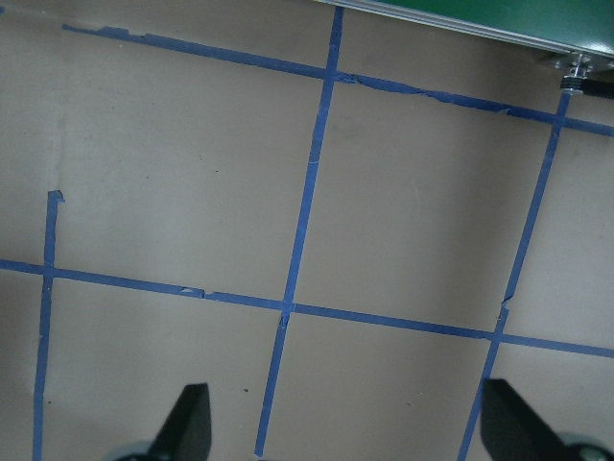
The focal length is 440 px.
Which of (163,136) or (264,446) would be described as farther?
(264,446)

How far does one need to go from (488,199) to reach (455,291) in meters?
0.10

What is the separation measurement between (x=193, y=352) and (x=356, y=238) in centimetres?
21.5

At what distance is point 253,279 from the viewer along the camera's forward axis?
0.47 meters

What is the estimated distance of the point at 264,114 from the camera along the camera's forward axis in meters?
0.43

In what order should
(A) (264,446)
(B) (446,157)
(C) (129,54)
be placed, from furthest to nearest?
(A) (264,446) > (B) (446,157) > (C) (129,54)

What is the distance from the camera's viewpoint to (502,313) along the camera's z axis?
49.3 centimetres

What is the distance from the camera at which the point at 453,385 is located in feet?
1.67

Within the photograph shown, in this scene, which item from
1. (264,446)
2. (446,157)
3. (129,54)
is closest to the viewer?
(129,54)

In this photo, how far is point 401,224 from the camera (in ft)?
1.52

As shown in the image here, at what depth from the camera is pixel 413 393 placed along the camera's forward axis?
50.8 cm

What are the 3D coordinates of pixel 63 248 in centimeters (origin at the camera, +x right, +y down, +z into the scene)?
(-25.0, 1.9, 44.8)

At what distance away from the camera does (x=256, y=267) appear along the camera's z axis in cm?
46.4

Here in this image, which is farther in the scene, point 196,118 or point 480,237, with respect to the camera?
point 480,237

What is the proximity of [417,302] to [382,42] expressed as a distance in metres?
0.27

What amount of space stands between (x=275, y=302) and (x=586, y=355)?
1.197 feet

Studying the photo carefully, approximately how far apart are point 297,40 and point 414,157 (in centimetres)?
16.1

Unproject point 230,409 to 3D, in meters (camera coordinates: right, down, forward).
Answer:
(-0.090, 0.202, 0.498)

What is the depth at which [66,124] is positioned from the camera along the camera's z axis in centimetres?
42.3

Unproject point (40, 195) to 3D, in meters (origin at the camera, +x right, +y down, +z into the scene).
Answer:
(-0.266, -0.034, 0.436)

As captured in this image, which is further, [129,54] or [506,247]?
[506,247]

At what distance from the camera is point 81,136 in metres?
0.43

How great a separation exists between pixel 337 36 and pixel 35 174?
1.054 feet
